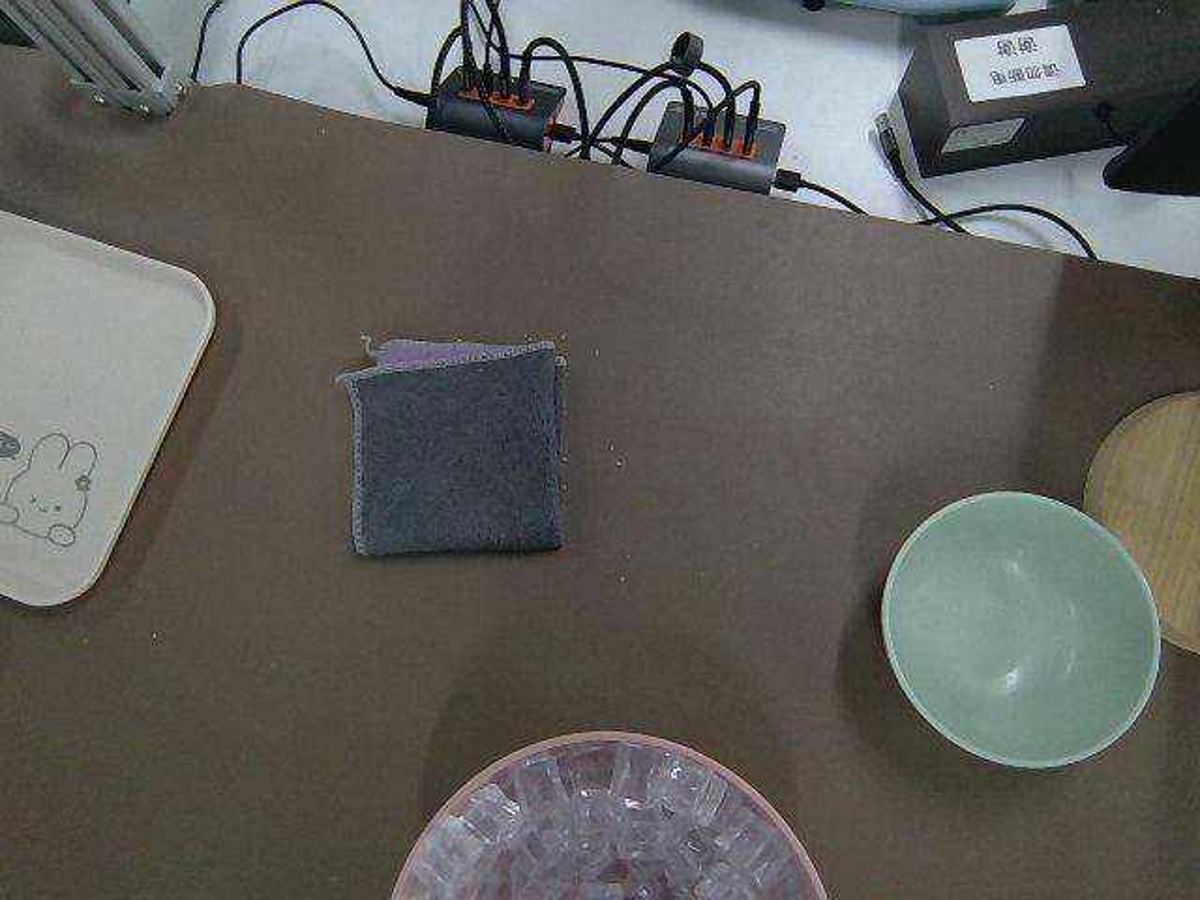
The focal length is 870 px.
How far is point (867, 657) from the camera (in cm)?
48.5
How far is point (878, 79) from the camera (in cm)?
67.8
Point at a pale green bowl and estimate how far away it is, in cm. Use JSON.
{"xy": [1019, 610], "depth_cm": 47.5}
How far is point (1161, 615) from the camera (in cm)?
47.2
